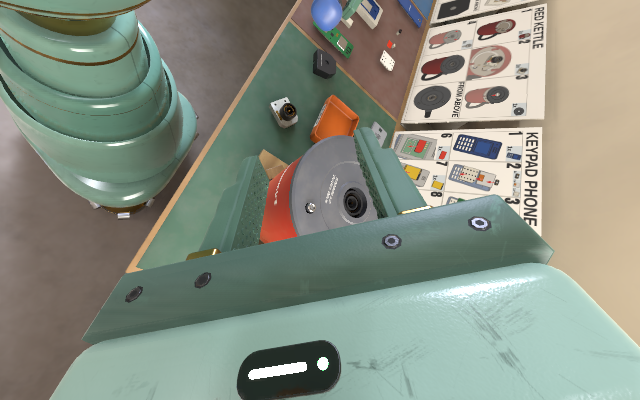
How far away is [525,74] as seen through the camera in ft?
1.939

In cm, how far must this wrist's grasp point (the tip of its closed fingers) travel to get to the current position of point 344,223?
13.0

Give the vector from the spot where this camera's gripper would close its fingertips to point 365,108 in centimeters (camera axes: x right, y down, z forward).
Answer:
(12.1, -20.2, 46.1)

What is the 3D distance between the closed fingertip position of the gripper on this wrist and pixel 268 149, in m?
0.325

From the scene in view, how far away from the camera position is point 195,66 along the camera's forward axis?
46.34 inches

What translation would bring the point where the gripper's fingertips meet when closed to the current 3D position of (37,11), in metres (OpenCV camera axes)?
(-0.245, -0.141, 0.067)

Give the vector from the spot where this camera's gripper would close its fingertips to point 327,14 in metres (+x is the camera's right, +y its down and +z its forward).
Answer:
(0.015, -0.167, 0.104)

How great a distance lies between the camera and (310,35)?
1.789 feet

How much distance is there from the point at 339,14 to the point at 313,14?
2.7cm

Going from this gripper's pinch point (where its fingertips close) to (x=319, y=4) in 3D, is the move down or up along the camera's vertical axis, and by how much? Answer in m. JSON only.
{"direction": "up", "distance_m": 0.174}

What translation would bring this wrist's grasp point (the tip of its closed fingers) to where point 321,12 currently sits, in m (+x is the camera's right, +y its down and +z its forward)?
(0.008, -0.168, 0.103)

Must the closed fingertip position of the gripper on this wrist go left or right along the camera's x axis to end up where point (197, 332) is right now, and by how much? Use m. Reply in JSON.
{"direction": "left", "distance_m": 0.020}

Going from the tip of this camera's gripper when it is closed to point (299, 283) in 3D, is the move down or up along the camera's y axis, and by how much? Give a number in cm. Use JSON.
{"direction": "down", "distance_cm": 4.6}

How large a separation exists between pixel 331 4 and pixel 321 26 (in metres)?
0.022

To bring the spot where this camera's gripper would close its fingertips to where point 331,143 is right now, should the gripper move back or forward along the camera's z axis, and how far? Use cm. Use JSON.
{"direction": "forward", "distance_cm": 11.7}

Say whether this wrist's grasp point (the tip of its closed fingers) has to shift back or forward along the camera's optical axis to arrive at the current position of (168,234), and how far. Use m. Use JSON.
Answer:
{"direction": "forward", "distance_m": 0.204}

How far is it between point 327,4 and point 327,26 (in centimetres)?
1.9

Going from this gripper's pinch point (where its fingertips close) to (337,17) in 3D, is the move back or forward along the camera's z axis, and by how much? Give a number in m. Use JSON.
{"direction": "forward", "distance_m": 0.107}

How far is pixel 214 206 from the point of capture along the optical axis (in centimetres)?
39.2

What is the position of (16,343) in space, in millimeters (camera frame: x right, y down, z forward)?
(-963, 455, 775)
